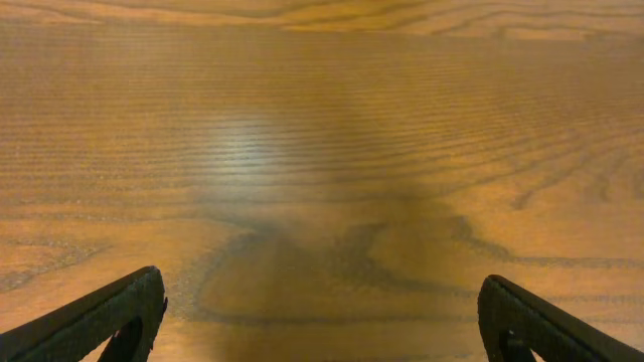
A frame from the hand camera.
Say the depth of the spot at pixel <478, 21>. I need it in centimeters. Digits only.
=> 32.3
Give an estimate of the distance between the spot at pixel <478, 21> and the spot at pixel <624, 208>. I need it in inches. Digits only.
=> 8.2
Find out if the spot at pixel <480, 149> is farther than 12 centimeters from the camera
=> Yes.
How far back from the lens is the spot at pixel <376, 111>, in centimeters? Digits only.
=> 24.6
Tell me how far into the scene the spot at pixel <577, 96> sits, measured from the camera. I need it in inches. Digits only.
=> 11.4
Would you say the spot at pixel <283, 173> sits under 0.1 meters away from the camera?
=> No.
